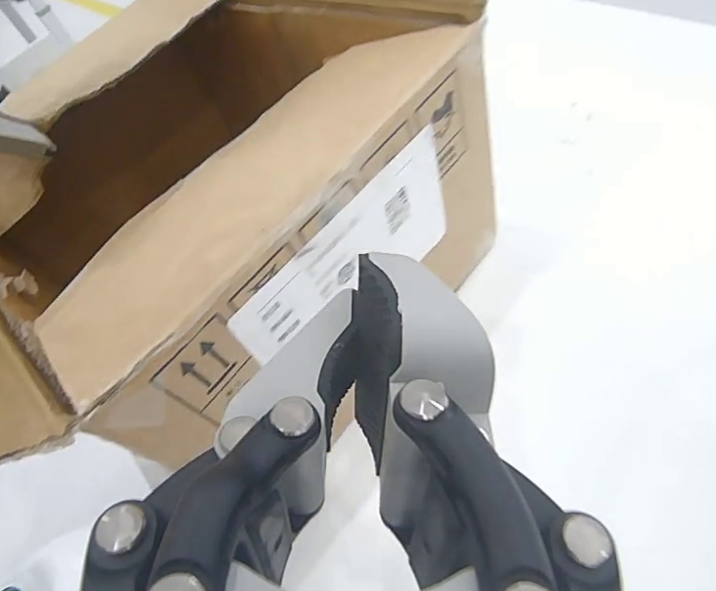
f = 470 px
* **true distance the box seen at [304, 183] to the surface at [660, 159]:** 29.4 centimetres.
* **proximity winner the surface at [660, 159] vs the box seen at [304, 183]:** The box seen at [304, 183].
* **the surface at [463, 504] z distance from camera:** 6.8 centimetres.
